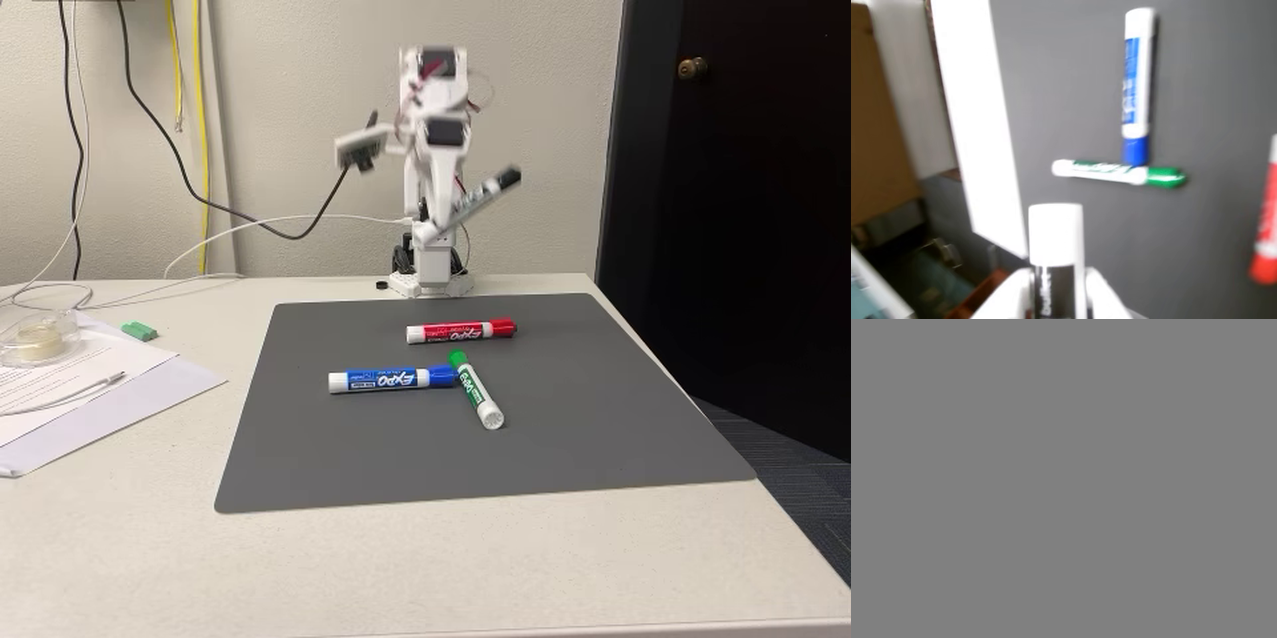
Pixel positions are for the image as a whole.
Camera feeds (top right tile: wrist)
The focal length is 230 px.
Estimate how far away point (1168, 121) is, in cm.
19.4
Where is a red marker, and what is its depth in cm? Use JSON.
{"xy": [1268, 233], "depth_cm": 15.5}
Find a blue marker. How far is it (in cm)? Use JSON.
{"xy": [1138, 99], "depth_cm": 19.6}
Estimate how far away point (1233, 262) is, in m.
0.201
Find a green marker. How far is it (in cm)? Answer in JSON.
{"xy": [1116, 173], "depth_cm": 22.6}
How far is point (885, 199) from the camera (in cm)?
54.4
